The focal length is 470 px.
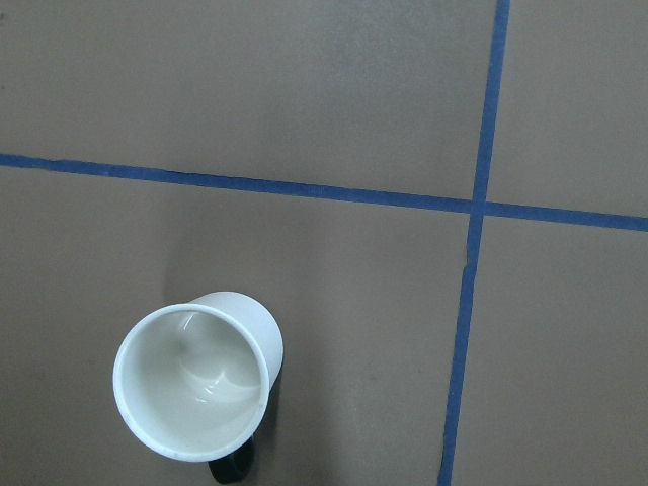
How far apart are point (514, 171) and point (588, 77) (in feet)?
0.28

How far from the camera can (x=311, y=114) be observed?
13.97 inches

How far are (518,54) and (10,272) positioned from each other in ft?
1.41

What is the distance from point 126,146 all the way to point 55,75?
8.0cm

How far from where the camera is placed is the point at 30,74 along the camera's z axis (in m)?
0.37

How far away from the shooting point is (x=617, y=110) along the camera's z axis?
0.34 metres

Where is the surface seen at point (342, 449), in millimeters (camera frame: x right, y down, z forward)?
(14, 162, 364)

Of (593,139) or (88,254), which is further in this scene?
(88,254)

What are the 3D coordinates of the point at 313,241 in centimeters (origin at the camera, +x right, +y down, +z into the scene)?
(-0.9, 0.0, 35.9)

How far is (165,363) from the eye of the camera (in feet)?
1.16

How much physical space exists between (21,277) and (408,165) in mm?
320

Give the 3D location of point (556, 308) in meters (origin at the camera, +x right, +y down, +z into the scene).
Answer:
(0.172, 0.050, 0.348)

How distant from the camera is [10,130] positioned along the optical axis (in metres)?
0.37

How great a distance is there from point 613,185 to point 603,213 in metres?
0.02

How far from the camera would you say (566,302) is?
0.35m

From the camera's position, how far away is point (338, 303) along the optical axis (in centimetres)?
36.0

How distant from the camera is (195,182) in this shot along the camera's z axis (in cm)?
36.4

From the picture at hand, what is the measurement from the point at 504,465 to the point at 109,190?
37.2 centimetres

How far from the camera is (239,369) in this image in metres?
0.37

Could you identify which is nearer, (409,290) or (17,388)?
(409,290)

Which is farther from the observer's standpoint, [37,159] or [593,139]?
[37,159]
